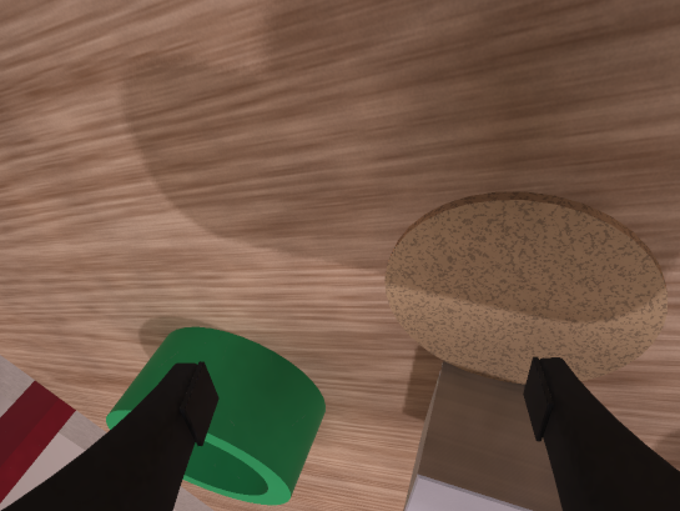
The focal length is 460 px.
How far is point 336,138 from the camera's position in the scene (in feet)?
0.441

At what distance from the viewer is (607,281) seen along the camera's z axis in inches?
5.08

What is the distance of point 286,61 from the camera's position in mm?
124

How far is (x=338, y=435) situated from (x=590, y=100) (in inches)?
9.60

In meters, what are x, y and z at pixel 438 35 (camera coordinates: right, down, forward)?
(0.023, -0.051, 0.105)

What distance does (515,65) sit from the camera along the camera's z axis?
102mm

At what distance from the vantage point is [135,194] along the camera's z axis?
186 millimetres

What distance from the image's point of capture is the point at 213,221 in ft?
0.594

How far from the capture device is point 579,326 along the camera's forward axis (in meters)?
0.145

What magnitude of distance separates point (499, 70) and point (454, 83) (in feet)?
0.036

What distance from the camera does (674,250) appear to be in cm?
11.8

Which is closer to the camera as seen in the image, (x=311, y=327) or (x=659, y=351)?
(x=659, y=351)

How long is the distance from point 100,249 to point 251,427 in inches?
4.21

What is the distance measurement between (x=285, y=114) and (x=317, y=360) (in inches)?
5.18

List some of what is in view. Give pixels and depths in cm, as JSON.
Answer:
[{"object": "coaster", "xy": [525, 286], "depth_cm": 14.2}, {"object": "box", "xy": [480, 464], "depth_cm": 16.0}]

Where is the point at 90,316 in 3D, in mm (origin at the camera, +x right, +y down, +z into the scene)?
(-142, 35, 281)
